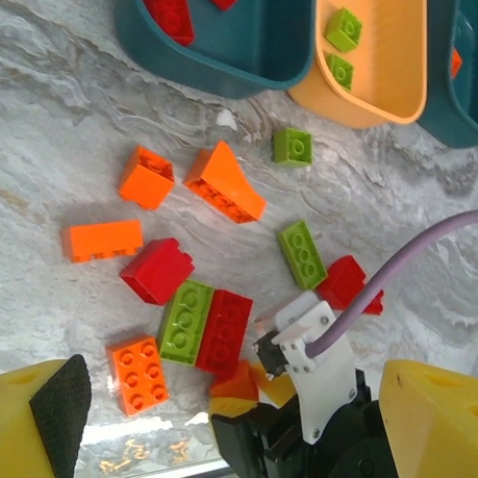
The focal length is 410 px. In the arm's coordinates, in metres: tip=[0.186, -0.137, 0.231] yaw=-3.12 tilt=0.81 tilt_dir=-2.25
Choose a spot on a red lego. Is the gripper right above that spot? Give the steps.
Red lego: pixel (156, 272)
Spot straight below the gripper: (49, 318)
Offset right in the image ≈ 0.064 m
Offset up in the image ≈ 0.032 m
Image right, in the arm's axes = (cos(yaw), sin(yaw)) = (cos(-3.12), sin(-3.12)) = (-1.000, -0.022)
Image up, in the arm's axes = (-sin(yaw), cos(yaw)) = (0.022, -1.000)
Move = offset right × image right + offset up × image up = 0.064 × (-1.000, -0.022) + 0.032 × (0.022, -1.000) = (-0.063, -0.033) m
New position = tip + move = (0.186, -0.137) + (-0.063, -0.033) = (0.123, -0.170) m
Distance to move = √((-0.063)² + (-0.033)²) = 0.071 m
Lined up (within 0.02 m)? 0.071 ≥ 0.02, so no
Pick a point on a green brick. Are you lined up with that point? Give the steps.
Green brick: pixel (296, 241)
Spot straight below the gripper: (49, 318)
Offset right in the image ≈ 0.216 m
Offset up in the image ≈ 0.064 m
Image right, in the arm's axes = (cos(yaw), sin(yaw)) = (cos(-3.12), sin(-3.12)) = (-1.000, -0.022)
Image up, in the arm's axes = (-sin(yaw), cos(yaw)) = (0.022, -1.000)
Move = offset right × image right + offset up × image up = 0.216 × (-1.000, -0.022) + 0.064 × (0.022, -1.000) = (-0.215, -0.069) m
New position = tip + move = (0.186, -0.137) + (-0.215, -0.069) = (-0.029, -0.206) m
Distance to move = √((-0.215)² + (-0.069)²) = 0.226 m
Lined up (within 0.02 m)? 0.226 ≥ 0.02, so no
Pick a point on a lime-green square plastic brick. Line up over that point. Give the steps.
Lime-green square plastic brick: pixel (344, 27)
Spot straight below the gripper: (49, 318)
Offset right in the image ≈ 0.269 m
Offset up in the image ≈ 0.293 m
Image right, in the arm's axes = (cos(yaw), sin(yaw)) = (cos(-3.12), sin(-3.12)) = (-1.000, -0.022)
Image up, in the arm's axes = (-sin(yaw), cos(yaw)) = (0.022, -1.000)
Move = offset right × image right + offset up × image up = 0.269 × (-1.000, -0.022) + 0.293 × (0.022, -1.000) = (-0.263, -0.299) m
New position = tip + move = (0.186, -0.137) + (-0.263, -0.299) = (-0.077, -0.436) m
Distance to move = √((-0.263)² + (-0.299)²) = 0.398 m
Already lined up (within 0.02 m)? 0.398 ≥ 0.02, so no
